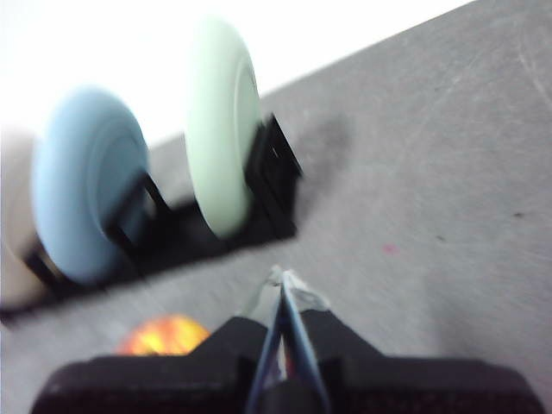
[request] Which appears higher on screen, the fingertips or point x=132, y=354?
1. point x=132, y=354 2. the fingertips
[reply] 2
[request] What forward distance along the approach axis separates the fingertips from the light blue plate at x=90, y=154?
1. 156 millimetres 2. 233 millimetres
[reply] 2
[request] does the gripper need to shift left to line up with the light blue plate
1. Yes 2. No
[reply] 1
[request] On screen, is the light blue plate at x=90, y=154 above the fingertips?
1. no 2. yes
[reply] 2
